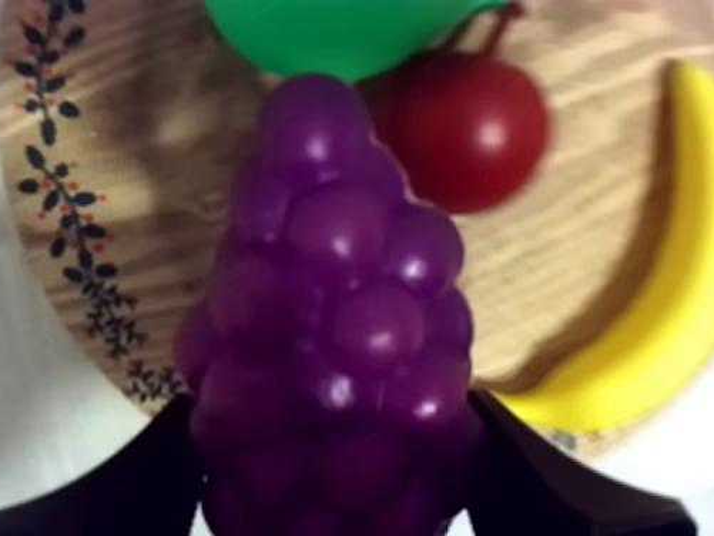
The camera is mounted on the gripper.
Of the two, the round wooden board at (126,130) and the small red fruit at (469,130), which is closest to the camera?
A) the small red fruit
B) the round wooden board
A) the small red fruit
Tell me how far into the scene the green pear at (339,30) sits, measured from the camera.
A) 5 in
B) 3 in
A) 5 in
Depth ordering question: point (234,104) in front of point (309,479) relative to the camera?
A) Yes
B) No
B) No
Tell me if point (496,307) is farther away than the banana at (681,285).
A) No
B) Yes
B) Yes
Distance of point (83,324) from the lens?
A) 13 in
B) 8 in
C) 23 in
B) 8 in
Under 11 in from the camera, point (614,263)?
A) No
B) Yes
B) Yes
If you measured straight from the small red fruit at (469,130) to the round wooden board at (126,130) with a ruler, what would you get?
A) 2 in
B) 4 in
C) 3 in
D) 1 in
B) 4 in
